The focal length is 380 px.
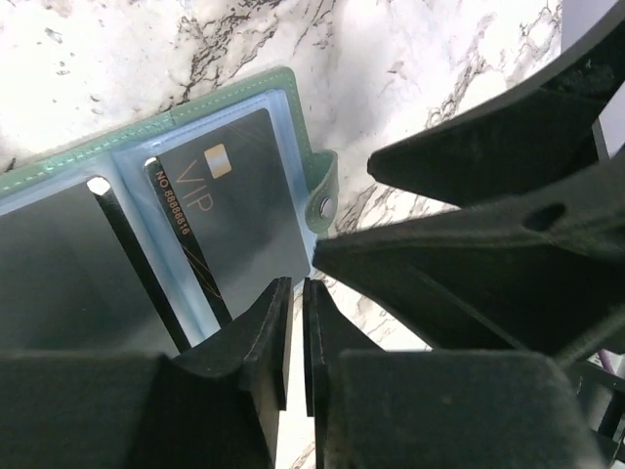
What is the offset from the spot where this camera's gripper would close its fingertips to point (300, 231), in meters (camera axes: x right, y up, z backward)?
(-0.001, 0.023, -0.037)

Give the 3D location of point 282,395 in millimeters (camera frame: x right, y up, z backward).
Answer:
(-11, -50, -123)

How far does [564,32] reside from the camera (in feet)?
1.254

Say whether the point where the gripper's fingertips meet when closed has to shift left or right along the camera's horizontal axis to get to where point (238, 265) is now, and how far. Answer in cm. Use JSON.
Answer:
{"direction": "left", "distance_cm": 2.6}

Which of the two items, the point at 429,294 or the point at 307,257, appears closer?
the point at 429,294

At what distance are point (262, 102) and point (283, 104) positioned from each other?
0.49 inches

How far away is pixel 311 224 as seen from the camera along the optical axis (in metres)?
0.189

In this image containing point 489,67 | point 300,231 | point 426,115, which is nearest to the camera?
point 300,231

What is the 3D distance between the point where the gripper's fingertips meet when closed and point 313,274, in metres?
0.057

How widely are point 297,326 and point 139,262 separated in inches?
4.14

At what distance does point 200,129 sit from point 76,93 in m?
0.039

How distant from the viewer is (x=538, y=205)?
9.1 cm

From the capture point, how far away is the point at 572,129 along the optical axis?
143mm

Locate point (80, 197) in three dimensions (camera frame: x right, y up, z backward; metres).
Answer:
(-0.073, 0.013, -0.118)

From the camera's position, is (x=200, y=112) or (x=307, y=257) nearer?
(x=200, y=112)

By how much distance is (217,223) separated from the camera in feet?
0.494

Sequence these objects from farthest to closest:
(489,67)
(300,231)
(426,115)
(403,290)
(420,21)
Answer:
(489,67) > (426,115) > (420,21) > (300,231) > (403,290)

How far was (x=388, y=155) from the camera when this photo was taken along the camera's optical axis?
0.592 ft

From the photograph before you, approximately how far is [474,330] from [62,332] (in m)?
0.133

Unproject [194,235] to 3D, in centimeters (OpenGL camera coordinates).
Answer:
(-4.6, 0.1, -14.5)

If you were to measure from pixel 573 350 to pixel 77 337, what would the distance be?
0.147 m

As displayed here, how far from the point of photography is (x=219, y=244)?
0.154 meters

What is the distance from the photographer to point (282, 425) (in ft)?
0.770

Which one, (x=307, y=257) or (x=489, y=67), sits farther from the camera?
(x=489, y=67)

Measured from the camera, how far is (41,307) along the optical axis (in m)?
0.116

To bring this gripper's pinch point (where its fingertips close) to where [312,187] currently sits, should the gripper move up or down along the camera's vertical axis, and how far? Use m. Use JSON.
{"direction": "up", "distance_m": 0.044}

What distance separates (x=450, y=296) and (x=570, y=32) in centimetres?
41.1
